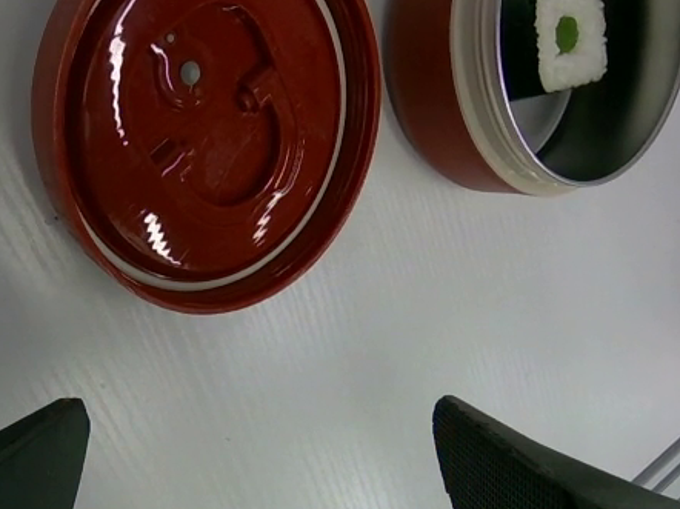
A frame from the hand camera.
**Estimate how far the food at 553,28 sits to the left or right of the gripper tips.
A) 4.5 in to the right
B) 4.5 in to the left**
A

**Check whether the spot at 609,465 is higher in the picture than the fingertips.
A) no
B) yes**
A

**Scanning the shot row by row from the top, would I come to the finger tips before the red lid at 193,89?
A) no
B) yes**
A

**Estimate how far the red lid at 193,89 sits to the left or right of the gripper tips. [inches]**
0.7 in to the left.

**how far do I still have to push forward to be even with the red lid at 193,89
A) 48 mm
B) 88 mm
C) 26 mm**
B

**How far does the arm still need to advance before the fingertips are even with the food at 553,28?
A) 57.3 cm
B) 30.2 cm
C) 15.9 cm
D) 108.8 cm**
C

